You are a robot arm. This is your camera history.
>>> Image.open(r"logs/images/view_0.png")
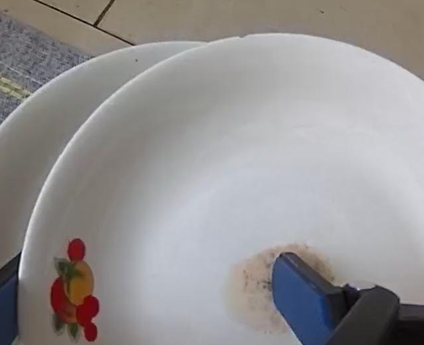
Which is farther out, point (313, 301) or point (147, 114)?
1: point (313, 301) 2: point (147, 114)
2
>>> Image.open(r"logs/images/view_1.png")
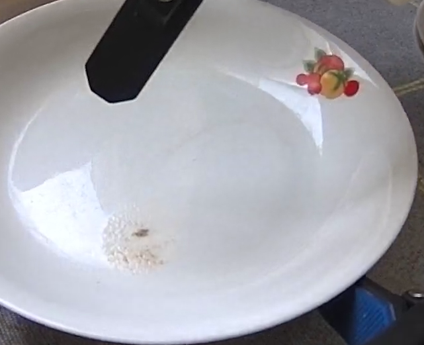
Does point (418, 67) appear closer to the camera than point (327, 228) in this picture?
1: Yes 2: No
2
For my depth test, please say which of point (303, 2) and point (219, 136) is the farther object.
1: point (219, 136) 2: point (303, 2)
2
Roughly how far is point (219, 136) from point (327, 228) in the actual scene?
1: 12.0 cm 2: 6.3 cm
2
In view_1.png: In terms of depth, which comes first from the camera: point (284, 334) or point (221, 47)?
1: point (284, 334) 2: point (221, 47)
1
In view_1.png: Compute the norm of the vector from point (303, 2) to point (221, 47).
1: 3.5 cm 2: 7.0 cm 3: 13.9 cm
3
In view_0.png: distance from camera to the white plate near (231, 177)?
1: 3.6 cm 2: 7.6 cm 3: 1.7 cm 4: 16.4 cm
4
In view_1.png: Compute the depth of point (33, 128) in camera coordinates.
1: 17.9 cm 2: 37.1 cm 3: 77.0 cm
1
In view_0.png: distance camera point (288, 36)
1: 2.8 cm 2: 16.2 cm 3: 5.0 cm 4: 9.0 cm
2
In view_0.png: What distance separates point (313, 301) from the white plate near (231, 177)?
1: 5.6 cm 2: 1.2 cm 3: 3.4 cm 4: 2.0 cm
1
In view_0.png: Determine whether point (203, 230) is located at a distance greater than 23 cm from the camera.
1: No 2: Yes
1
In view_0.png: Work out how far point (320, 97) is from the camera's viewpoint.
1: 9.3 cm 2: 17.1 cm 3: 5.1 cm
2
